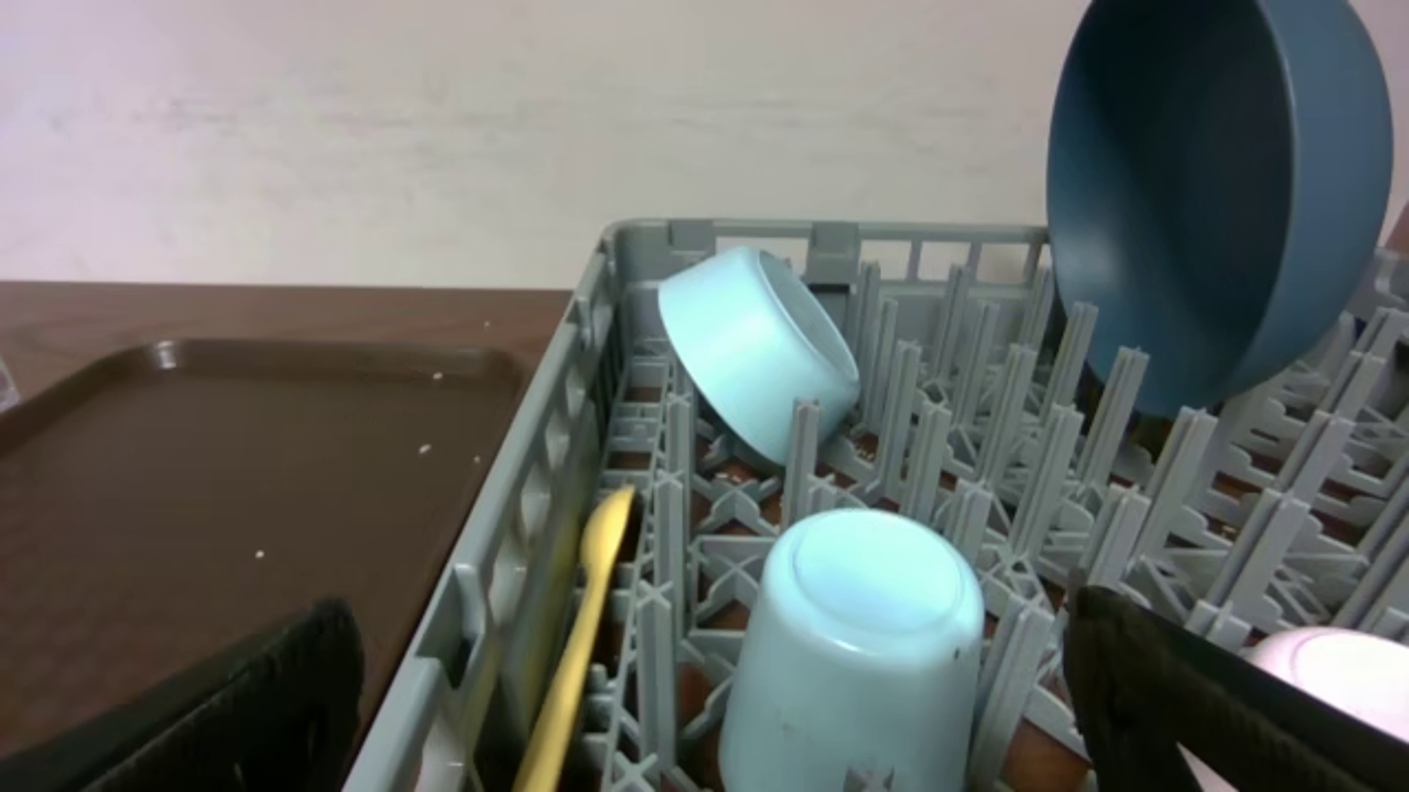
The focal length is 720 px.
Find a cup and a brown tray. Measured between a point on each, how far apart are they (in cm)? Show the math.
Cup: pixel (848, 716), depth: about 17.3 cm
Brown tray: pixel (243, 476), depth: about 38.6 cm
Difference across the image: about 28.6 cm
Depth difference = 38.6 - 17.3 = 21.3 cm
Total distance = sqrt(difference across the image^2 + depth difference^2) = sqrt(28.6^2 + 21.3^2) = 35.7 cm
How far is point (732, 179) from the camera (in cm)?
57.1
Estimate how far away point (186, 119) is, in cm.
55.7
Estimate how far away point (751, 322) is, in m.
0.320
